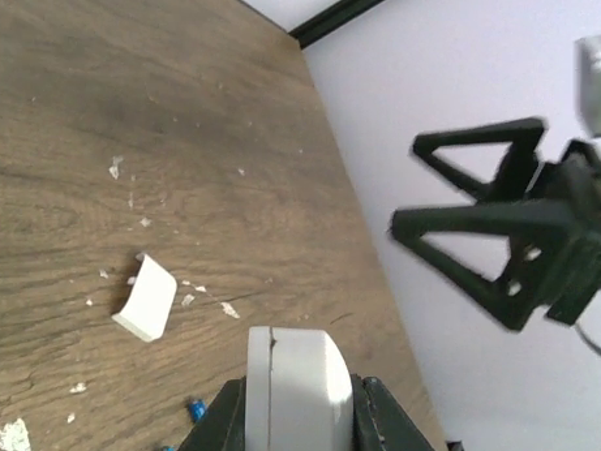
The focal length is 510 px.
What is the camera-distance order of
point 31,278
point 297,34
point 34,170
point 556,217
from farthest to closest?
point 297,34 → point 34,170 → point 31,278 → point 556,217

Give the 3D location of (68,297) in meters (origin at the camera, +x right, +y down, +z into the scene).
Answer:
(-0.138, 0.043, 0.302)

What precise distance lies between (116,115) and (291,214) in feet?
0.82

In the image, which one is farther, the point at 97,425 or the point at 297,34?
the point at 297,34

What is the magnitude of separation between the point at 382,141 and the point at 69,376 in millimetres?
664

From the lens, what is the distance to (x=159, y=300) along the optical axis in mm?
352

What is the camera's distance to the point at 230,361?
407mm

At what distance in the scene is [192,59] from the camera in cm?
53.7

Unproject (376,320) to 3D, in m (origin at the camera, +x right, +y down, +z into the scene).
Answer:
(0.102, 0.128, 0.695)

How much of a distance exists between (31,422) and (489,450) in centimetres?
71.9

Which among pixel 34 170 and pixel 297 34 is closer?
pixel 34 170

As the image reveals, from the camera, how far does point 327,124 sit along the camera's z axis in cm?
83.7

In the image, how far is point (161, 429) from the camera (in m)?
0.32

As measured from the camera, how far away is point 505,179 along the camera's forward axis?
31.7cm

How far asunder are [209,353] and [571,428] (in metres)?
0.60

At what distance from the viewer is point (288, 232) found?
1.887 ft

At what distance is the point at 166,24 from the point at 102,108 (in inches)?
6.85

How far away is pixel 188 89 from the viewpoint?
19.96 inches

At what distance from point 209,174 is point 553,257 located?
1.086 feet

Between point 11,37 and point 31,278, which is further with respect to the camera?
point 11,37

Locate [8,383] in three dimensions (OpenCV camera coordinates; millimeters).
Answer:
(-146, 79, 253)

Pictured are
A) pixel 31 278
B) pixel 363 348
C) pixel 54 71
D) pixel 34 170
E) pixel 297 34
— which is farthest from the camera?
pixel 297 34

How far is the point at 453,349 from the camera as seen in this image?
0.80m
